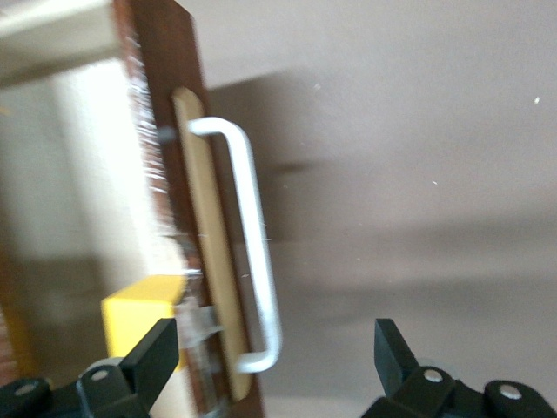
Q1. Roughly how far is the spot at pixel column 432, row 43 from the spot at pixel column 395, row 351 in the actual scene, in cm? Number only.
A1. 28.2

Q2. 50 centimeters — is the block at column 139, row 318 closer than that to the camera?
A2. yes

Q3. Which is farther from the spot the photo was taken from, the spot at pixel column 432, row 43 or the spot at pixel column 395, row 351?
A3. spot at pixel column 432, row 43

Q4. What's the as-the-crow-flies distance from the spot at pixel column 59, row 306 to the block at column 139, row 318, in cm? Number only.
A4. 11.8

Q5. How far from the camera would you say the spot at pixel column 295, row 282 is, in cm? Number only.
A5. 37.2

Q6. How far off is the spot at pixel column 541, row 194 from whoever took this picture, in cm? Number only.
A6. 29.4

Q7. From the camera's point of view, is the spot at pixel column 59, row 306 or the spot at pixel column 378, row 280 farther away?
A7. spot at pixel column 378, row 280

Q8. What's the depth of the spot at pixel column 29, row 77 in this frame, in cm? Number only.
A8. 24.8

